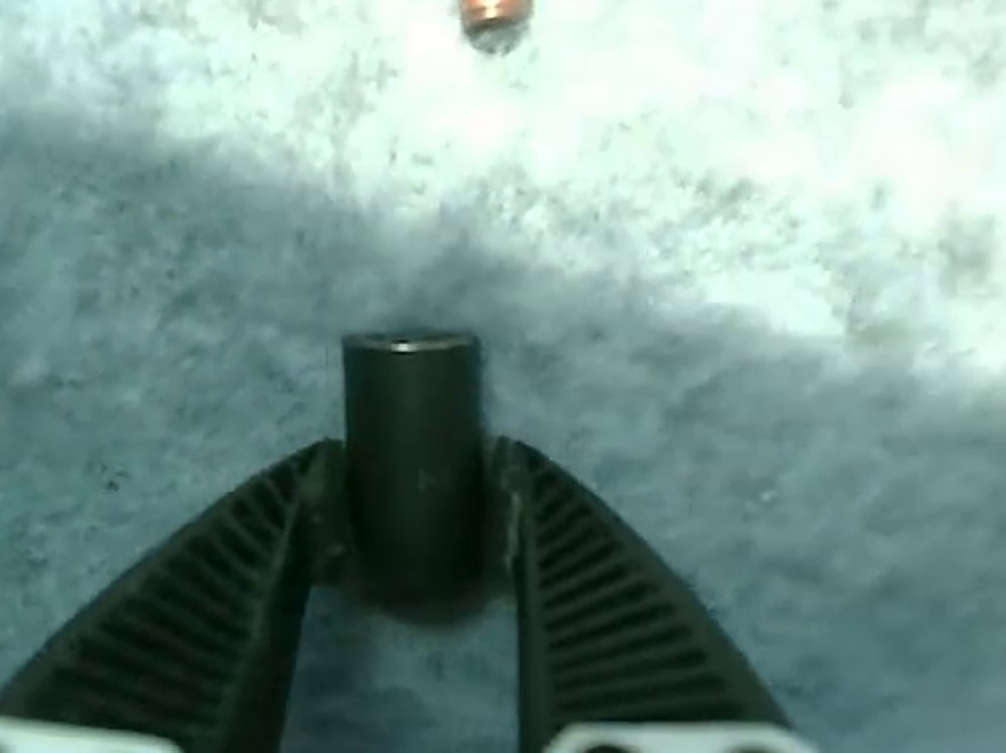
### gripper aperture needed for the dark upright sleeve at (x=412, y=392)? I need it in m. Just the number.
0.017

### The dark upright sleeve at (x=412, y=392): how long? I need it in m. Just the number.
0.035

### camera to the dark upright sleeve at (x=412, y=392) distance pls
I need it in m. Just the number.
0.108

